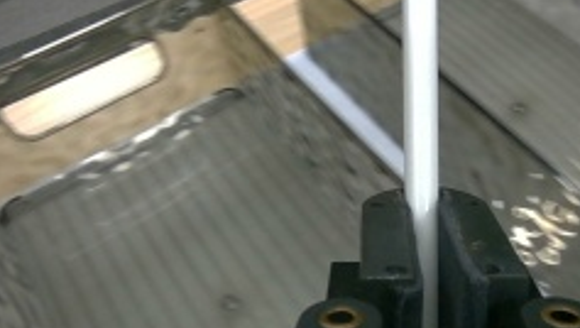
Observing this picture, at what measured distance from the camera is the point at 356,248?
265 millimetres

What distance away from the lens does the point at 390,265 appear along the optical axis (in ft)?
0.256

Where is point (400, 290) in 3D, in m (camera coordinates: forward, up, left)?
(0.074, -0.018, -0.016)

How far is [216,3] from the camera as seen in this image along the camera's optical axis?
292 millimetres

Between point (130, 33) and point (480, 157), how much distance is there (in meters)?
0.186

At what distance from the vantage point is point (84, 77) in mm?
292

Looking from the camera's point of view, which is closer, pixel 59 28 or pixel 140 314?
pixel 140 314

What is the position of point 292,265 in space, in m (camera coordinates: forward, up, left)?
(0.265, -0.051, -0.002)

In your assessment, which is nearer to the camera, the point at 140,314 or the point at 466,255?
the point at 466,255

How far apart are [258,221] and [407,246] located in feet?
0.669

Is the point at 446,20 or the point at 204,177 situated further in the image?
the point at 446,20

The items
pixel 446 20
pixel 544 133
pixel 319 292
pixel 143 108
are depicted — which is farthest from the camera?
pixel 446 20

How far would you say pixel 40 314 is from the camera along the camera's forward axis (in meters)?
0.267

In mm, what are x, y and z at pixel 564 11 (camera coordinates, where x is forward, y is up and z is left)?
(334, 102, -182)

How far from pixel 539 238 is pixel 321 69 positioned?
183mm

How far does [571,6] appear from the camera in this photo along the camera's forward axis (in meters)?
0.327

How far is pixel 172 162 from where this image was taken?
31.6cm

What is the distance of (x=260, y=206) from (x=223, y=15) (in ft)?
0.332

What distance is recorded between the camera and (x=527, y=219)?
220mm

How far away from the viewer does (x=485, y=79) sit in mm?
324

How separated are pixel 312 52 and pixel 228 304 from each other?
6.83 inches

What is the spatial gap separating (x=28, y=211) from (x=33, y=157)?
29 mm

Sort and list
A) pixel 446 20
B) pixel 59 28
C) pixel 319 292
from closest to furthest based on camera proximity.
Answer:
pixel 319 292 → pixel 446 20 → pixel 59 28
